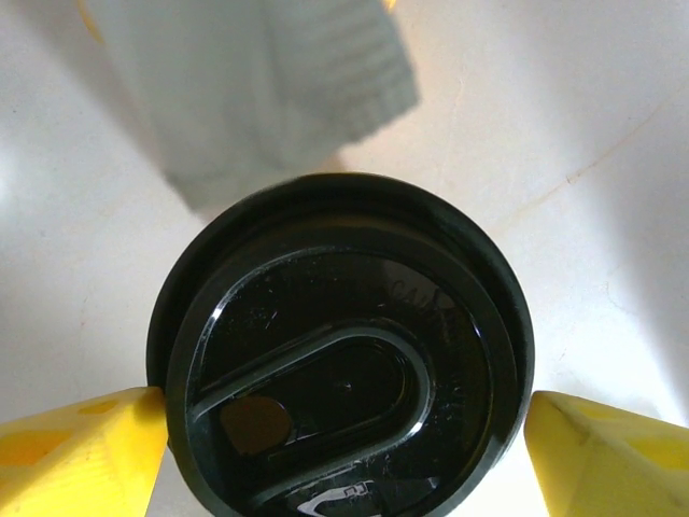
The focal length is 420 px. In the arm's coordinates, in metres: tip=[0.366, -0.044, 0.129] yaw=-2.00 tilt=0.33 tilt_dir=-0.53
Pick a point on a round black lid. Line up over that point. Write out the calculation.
Round black lid: pixel (345, 378)
Going straight down, the gripper lands at: (348, 409)
Error right in the image ≈ -0.001 m
Error up in the image ≈ 0.007 m
Image right, in the arm's axes = (cos(yaw), sin(yaw)) = (cos(-2.00), sin(-2.00)) = (-0.416, -0.909)
Image up, in the arm's axes = (-sin(yaw), cos(yaw)) = (0.909, -0.416)
Move = error right * image right + error up * image up = -0.001 * (-0.416, -0.909) + 0.007 * (0.909, -0.416) = (0.007, -0.002) m
Goal = tip + move = (0.366, -0.044) + (0.007, -0.002) = (0.373, -0.046) m
Distance to move = sqrt(0.007^2 + (-0.002)^2) = 0.007 m
Already lined up (within 0.02 m)? 0.007 < 0.02, so yes
